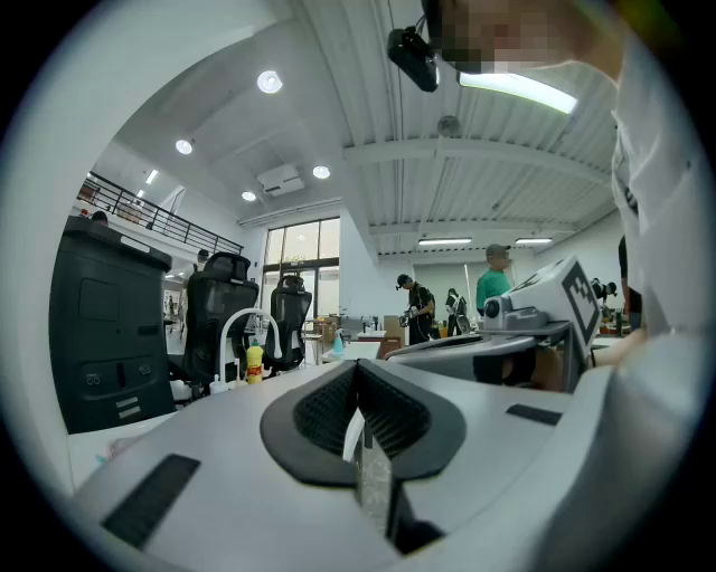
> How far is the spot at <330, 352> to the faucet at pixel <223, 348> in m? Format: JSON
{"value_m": 0.96}
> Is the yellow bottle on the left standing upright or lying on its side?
Standing upright
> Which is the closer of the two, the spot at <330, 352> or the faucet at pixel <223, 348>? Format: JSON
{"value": "faucet at pixel <223, 348>"}
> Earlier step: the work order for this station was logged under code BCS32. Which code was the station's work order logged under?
The work order was logged under code BCS32.
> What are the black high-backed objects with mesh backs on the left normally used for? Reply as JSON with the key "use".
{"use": "sitting on"}
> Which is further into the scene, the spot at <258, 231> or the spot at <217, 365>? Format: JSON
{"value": "spot at <258, 231>"}
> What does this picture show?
A fisheye view from a gripper with black textured fingers shows a bright, high-ceilinged white workspace with office chairs, tables and several people.
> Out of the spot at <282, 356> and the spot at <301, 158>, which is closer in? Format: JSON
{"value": "spot at <282, 356>"}
